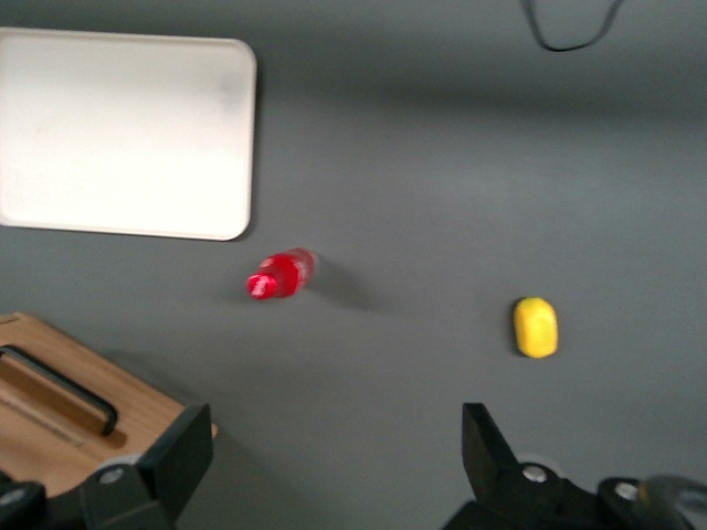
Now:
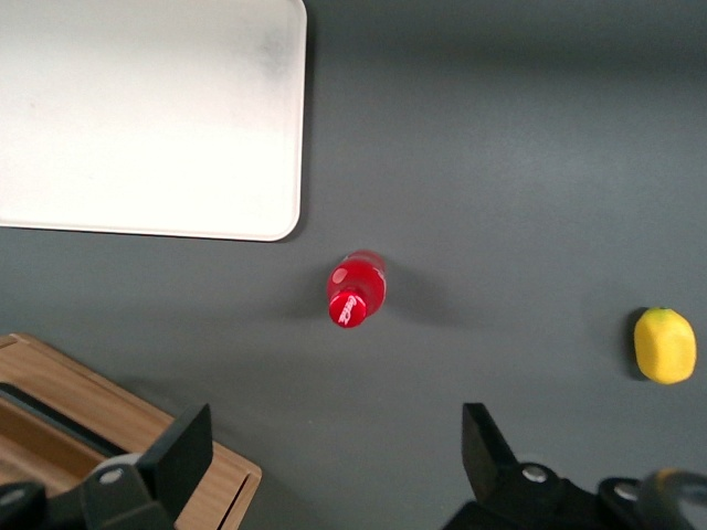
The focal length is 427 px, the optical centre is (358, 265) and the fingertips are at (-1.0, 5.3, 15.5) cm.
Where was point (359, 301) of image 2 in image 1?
[272, 281]
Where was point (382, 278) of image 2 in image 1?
[301, 267]
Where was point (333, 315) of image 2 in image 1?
[248, 290]
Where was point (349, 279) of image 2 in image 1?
[272, 266]
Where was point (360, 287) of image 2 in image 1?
[277, 271]
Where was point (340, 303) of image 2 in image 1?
[255, 281]
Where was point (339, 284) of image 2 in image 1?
[263, 268]
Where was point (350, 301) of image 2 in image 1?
[262, 280]
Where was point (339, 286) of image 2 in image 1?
[262, 270]
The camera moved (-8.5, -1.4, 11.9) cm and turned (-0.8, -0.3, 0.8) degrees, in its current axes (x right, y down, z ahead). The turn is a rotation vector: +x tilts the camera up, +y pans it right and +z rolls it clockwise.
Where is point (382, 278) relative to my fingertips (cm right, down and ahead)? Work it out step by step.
In image 1: (301, 267)
Lens distortion: small
Without the rotation = (301, 267) rotated by (0.8, 0.3, -0.8) degrees = (303, 262)
Disparity in x = 303 − 382 = -79 px
Pixels from centre = 303 − 358 = -55 px
Depth = (focal length × move right − pixels from centre × move ahead) / disparity = (427 × (-8.5) − (-55) × 11.9) / (-79) = (-3629.5 − (-654.5)) / (-79) = -2975 / (-79) = 37.7 cm
Right of the camera = (x − centre x) × depth / focal length = (382 − 358) × 37.7 / 427 = 2.1 cm
Down from the camera = (y − centre y) × depth / focal length = (278 − 265) × 37.7 / 427 = 1.1 cm
From the fingertips = (right, down, depth) − fingertips = (2.1, 1.1, 37.7) − (-1.0, 5.3, 15.5) = (3.1, -4.2, 22.2) cm
Between the fingers? no
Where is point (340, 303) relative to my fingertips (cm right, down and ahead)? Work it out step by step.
In image 1: (255, 281)
Lens distortion: small
Without the rotation = (255, 281) rotated by (0.8, 0.3, -0.8) degrees = (258, 276)
Disparity in x = 258 − 340 = -82 px
Pixels from centre = 258 − 358 = -100 px
Depth = (focal length × move right − pixels from centre × move ahead) / disparity = (427 × (-8.5) − (-100) × 11.9) / (-82) = (-3629.5 − (-1190)) / (-82) = -2439.5 / (-82) = 29.8 cm
Right of the camera = (x − centre x) × depth / focal length = (340 − 358) × 29.8 / 427 = -1.3 cm
Down from the camera = (y − centre y) × depth / focal length = (303 − 265) × 29.8 / 427 = 2.7 cm
From the fingertips = (right, down, depth) − fingertips = (-1.3, 2.7, 29.8) − (-1.0, 5.3, 15.5) = (-0.3, -2.6, 14.3) cm
Between the fingers? no
